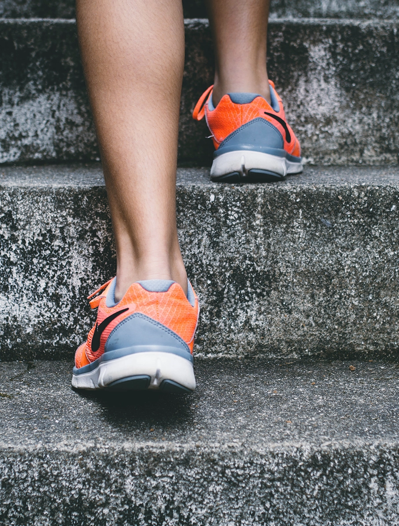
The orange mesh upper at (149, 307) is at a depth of 0.446 m.
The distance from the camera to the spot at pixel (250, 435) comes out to 0.440 m.
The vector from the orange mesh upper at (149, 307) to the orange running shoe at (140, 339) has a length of 0.030 m.
